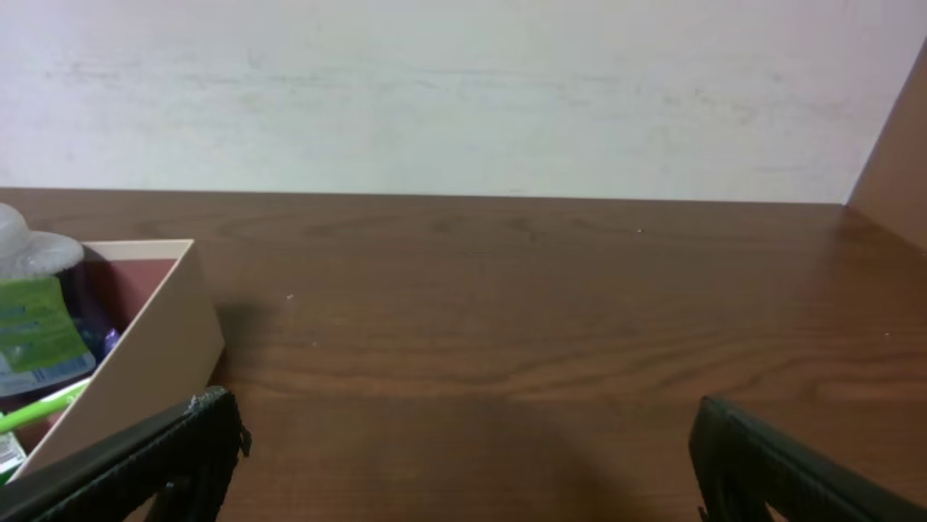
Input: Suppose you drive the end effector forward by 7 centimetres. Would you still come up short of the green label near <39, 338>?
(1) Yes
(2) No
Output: 1
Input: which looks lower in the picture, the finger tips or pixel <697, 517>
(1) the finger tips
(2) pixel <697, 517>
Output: 2
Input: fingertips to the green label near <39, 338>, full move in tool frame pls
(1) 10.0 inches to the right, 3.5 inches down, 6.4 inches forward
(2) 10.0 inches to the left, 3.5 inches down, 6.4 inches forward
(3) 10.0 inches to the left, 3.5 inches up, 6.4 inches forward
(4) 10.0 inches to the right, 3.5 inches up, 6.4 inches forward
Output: 2
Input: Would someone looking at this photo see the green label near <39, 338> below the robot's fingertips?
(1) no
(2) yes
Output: 1
